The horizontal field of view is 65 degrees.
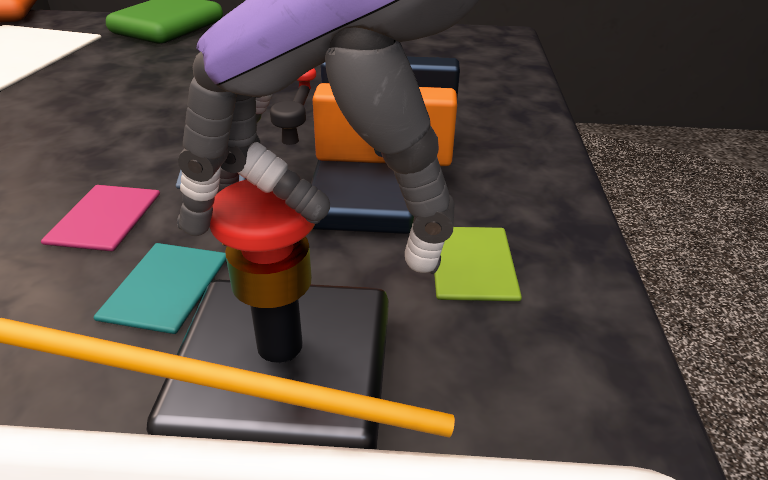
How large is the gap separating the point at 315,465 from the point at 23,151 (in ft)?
1.726

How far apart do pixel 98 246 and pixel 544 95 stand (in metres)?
0.510

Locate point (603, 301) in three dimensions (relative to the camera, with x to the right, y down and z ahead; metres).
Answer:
(0.154, 0.043, 0.426)

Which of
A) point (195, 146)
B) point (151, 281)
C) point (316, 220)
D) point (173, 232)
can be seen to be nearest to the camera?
point (195, 146)

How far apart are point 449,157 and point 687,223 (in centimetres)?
155.9

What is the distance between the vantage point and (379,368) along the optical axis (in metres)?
0.342

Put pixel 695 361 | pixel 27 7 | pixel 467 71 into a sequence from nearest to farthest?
pixel 467 71, pixel 27 7, pixel 695 361

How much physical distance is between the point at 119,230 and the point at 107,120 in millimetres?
223

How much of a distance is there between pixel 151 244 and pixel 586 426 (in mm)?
338

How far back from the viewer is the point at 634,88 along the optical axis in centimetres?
227.3

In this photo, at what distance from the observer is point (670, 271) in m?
1.639

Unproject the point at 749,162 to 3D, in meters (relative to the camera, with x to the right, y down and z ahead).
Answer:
(1.288, -0.273, 2.133)

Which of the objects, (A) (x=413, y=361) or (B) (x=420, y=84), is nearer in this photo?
(A) (x=413, y=361)

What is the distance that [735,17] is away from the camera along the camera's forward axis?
2099mm

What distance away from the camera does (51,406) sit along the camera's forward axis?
0.347 meters

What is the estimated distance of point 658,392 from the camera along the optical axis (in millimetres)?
362

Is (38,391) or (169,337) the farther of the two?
(169,337)

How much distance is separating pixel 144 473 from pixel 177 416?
0.338ft

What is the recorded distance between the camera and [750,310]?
152.0 cm

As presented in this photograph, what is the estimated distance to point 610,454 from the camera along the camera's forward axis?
32.7 centimetres

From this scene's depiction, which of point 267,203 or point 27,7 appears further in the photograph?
point 27,7

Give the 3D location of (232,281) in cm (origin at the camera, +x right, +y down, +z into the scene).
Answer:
(-7.6, 2.1, 30.5)

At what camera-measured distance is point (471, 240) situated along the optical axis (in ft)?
1.551
